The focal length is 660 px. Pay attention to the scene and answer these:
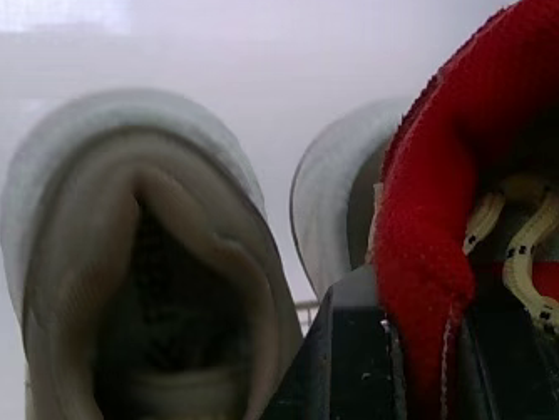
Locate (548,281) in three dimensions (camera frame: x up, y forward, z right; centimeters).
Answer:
(-1.0, 9.1, 3.8)

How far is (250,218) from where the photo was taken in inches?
7.41

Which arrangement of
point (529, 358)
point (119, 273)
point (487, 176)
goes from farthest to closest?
point (119, 273)
point (487, 176)
point (529, 358)

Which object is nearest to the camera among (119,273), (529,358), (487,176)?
(529,358)

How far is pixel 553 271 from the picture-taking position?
0.091m

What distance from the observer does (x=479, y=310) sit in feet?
0.232

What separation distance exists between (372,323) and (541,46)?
0.123 feet

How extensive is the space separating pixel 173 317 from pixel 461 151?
5.72 inches

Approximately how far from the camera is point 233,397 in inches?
7.95

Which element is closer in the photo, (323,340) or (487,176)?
(323,340)

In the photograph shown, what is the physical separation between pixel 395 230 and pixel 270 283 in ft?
0.401

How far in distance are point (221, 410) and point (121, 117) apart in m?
0.092

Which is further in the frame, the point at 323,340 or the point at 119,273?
the point at 119,273

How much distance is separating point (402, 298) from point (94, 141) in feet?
0.456

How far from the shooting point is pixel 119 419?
0.208m

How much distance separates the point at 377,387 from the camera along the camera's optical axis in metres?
0.063

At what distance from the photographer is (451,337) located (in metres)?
0.069

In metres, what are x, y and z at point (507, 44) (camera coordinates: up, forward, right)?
(0.019, 0.076, 0.027)

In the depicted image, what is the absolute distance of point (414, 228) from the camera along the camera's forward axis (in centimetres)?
7.4

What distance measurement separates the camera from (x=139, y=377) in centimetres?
20.7

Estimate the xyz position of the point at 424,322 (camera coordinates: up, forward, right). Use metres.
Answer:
(-0.012, 0.070, 0.016)

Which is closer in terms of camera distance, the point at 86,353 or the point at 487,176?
the point at 487,176

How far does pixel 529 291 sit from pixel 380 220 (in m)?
0.024
